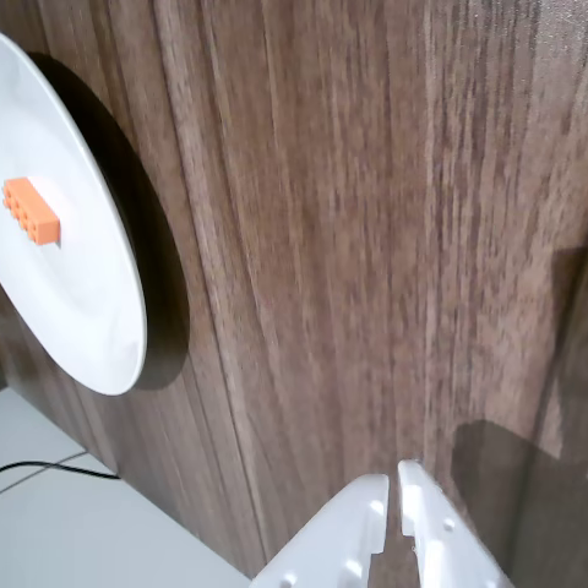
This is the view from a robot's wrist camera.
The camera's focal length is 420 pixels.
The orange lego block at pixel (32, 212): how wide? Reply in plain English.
16 mm wide.

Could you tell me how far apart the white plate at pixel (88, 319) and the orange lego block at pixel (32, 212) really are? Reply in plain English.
approx 60 mm

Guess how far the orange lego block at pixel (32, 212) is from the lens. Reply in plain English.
Roughly 213 mm.

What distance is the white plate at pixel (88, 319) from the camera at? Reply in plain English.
Approximately 237 mm.

